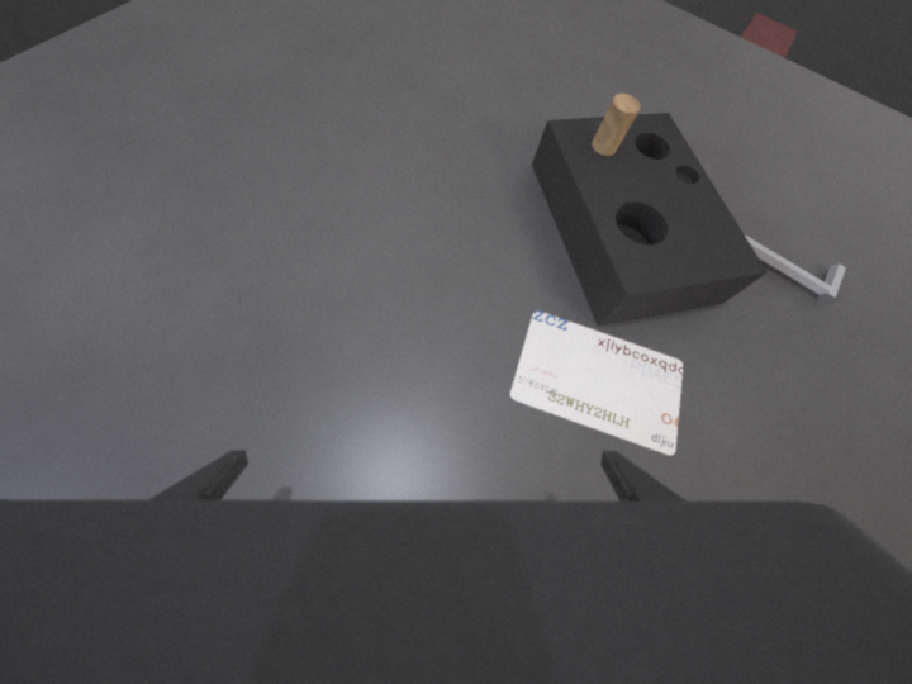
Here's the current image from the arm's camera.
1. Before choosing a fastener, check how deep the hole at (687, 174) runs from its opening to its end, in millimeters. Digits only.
5
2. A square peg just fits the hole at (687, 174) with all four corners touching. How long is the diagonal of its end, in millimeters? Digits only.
15
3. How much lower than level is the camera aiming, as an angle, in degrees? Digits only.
65
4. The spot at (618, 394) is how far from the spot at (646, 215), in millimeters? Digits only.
102
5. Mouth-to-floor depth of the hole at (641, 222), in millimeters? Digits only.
19
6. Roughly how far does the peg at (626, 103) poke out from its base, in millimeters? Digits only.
27
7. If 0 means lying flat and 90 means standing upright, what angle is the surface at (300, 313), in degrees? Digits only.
0
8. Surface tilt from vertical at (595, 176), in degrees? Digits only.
90
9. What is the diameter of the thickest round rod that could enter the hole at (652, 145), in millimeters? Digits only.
22
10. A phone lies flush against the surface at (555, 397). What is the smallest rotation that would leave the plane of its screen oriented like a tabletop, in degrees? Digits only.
0
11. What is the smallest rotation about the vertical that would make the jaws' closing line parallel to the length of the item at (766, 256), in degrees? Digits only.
36
